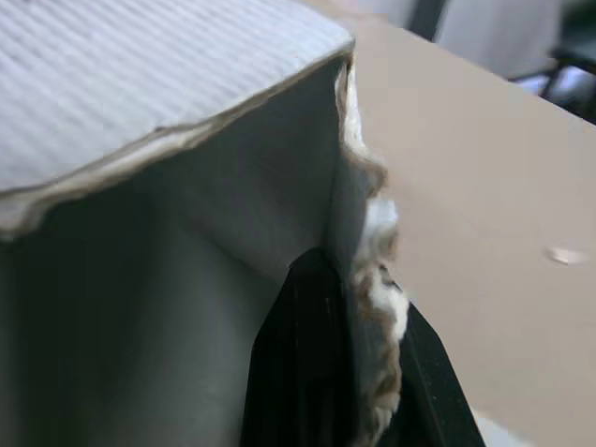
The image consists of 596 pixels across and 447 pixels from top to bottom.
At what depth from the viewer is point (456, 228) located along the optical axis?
164 millimetres

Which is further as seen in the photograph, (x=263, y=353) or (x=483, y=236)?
(x=483, y=236)

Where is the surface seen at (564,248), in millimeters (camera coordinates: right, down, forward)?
(118, 11, 159)

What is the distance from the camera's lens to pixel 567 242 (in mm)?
162

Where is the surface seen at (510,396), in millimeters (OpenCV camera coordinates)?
(66, 54, 112)

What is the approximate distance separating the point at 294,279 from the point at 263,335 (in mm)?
12

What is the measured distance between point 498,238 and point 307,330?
131mm

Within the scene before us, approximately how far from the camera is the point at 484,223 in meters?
0.167

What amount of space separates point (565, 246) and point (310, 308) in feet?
0.491

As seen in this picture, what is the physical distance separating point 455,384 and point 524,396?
0.239 feet

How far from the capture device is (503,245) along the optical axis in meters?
0.158

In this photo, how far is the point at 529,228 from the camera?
0.547ft

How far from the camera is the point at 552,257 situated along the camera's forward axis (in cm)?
15.5

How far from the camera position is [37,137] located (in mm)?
73

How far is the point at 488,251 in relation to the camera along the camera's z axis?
0.155 metres

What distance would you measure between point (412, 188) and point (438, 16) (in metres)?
0.864

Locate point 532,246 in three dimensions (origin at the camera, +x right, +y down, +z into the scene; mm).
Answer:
(103, 10, 159)

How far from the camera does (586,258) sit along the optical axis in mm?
156

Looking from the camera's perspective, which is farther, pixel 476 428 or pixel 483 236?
pixel 483 236
